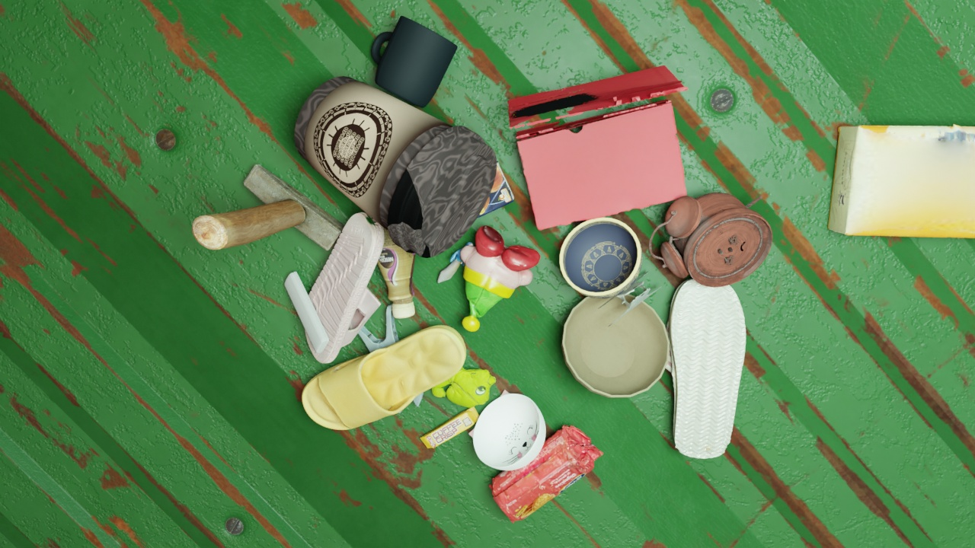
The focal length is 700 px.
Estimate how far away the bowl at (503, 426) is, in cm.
103.0
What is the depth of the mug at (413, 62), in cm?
94.8
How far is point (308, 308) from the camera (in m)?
1.01
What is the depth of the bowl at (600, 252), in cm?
97.8
